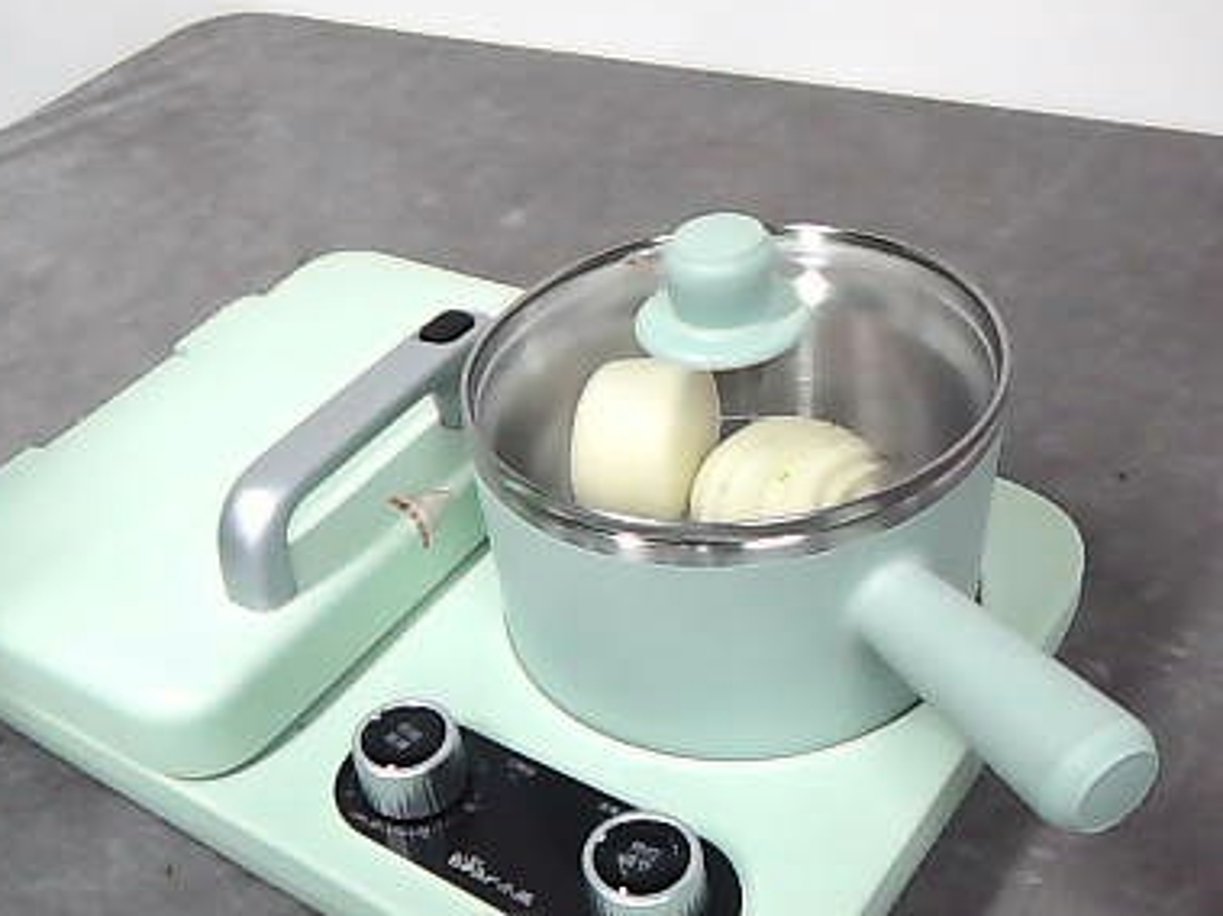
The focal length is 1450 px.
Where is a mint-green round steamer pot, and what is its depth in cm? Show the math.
Position in the image: (763, 640)
Opposite edges: (521, 661), (991, 490)
Size in the image = sqrt((991 - 521)^2 + (661 - 490)^2) = 500 px
Physical size: about 14.9 cm
Depth = focal length * physical size / size in the image = 1450 * 14.9 / 500 = 43.2 cm
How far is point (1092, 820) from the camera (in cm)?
34.5
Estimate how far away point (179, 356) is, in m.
0.614
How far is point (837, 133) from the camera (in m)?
0.826
